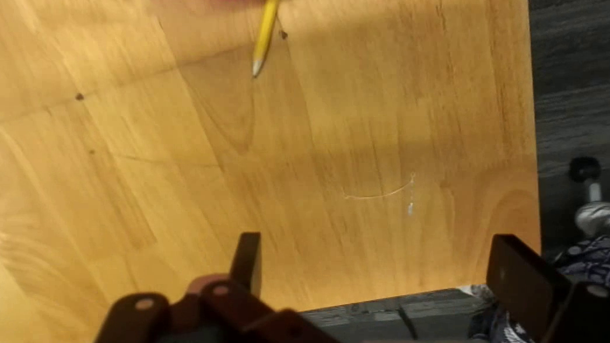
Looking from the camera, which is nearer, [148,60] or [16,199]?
[148,60]

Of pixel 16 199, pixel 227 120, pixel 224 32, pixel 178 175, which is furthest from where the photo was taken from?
pixel 16 199

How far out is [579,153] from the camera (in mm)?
1096

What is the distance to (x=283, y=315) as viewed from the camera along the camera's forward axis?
0.313 feet

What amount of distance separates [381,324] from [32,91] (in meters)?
1.26

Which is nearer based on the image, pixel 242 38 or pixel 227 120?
pixel 242 38

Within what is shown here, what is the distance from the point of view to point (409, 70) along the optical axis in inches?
11.01

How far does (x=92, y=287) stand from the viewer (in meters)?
0.38

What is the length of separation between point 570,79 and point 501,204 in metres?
0.89

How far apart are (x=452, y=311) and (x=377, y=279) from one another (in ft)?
3.56

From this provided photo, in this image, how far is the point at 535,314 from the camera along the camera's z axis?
0.13 m

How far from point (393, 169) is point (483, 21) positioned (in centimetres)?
10.9

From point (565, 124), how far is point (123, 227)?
42.50 inches

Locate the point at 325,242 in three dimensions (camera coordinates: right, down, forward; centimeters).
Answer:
(1.6, 5.7, 34.2)

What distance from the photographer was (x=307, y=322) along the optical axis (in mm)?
93

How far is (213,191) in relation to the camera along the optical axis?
1.081 ft

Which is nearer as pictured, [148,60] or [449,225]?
[148,60]

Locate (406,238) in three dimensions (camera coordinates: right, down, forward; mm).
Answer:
(80, 53, 335)

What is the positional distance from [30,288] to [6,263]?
31 millimetres

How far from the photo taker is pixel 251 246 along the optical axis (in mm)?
142

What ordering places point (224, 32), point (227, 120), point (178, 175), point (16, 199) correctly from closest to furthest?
point (224, 32), point (227, 120), point (178, 175), point (16, 199)

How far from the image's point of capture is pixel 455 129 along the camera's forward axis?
0.29 metres

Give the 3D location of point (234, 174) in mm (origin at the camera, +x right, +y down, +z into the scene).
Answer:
(-53, 3, 322)
